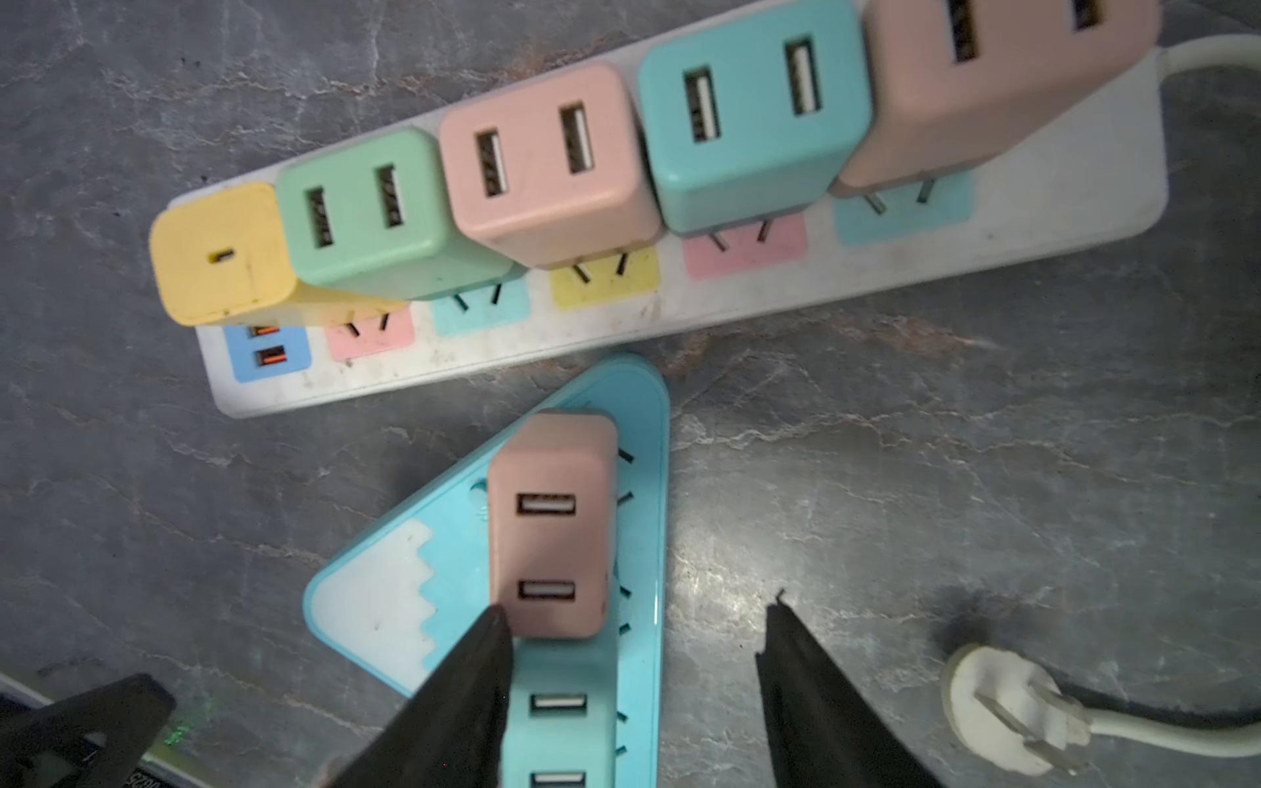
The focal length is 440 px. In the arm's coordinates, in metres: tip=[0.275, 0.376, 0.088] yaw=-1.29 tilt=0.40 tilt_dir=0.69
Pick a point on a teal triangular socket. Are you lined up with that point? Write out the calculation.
Teal triangular socket: pixel (634, 477)
Going straight down, the gripper lands at: (657, 546)
Gap right in the image ≈ -0.007 m
Gap up in the image ≈ 0.021 m
Image right, in the arm's axes = (cos(yaw), sin(yaw)) = (cos(-1.29), sin(-1.29)) = (0.277, -0.961)
Image up, in the arm's axes = (-sin(yaw), cos(yaw)) = (0.961, 0.277)
Move = gap right * image right + gap up * image up = -0.007 * (0.277, -0.961) + 0.021 * (0.961, 0.277) = (0.018, 0.013) m
Target = tip + move = (0.275, 0.376) + (0.018, 0.013) = (0.293, 0.389) m
Length of the move = sqrt(0.018^2 + 0.013^2) = 0.022 m
Lined up (within 0.02 m)? 0.022 >= 0.02, so no
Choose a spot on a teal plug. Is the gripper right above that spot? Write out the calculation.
Teal plug: pixel (560, 716)
Going straight down, the gripper lands at: (657, 546)
Gap right in the image ≈ -0.017 m
Gap up in the image ≈ -0.019 m
Image right, in the arm's axes = (cos(yaw), sin(yaw)) = (cos(-1.29), sin(-1.29)) = (0.277, -0.961)
Image up, in the arm's axes = (-sin(yaw), cos(yaw)) = (0.961, 0.277)
Move = gap right * image right + gap up * image up = -0.017 * (0.277, -0.961) + (-0.019) * (0.961, 0.277) = (-0.023, 0.011) m
Target = tip + move = (0.275, 0.376) + (-0.023, 0.011) = (0.252, 0.387) m
Length of the move = sqrt((-0.023)^2 + 0.011^2) = 0.025 m
Lined up (within 0.02 m)? 0.025 >= 0.02, so no
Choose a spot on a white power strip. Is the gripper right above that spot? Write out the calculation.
White power strip: pixel (1023, 225)
Going straight down, the gripper lands at: (657, 546)
Gap right in the image ≈ 0.095 m
Gap up in the image ≈ 0.088 m
Image right, in the arm's axes = (cos(yaw), sin(yaw)) = (cos(-1.29), sin(-1.29)) = (0.277, -0.961)
Image up, in the arm's axes = (-sin(yaw), cos(yaw)) = (0.961, 0.277)
Move = gap right * image right + gap up * image up = 0.095 * (0.277, -0.961) + 0.088 * (0.961, 0.277) = (0.111, -0.067) m
Target = tip + move = (0.275, 0.376) + (0.111, -0.067) = (0.386, 0.309) m
Length of the move = sqrt(0.111^2 + (-0.067)^2) = 0.130 m
Lined up (within 0.02 m)? 0.130 >= 0.02, so no
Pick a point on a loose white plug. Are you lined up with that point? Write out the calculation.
Loose white plug: pixel (1003, 709)
Going straight down, the gripper lands at: (657, 546)
Gap right in the image ≈ 0.104 m
Gap up in the image ≈ -0.043 m
Image right, in the arm's axes = (cos(yaw), sin(yaw)) = (cos(-1.29), sin(-1.29)) = (0.277, -0.961)
Image up, in the arm's axes = (-sin(yaw), cos(yaw)) = (0.961, 0.277)
Move = gap right * image right + gap up * image up = 0.104 * (0.277, -0.961) + (-0.043) * (0.961, 0.277) = (-0.013, -0.112) m
Target = tip + move = (0.275, 0.376) + (-0.013, -0.112) = (0.262, 0.264) m
Length of the move = sqrt((-0.013)^2 + (-0.112)^2) = 0.113 m
Lined up (within 0.02 m)? 0.113 >= 0.02, so no
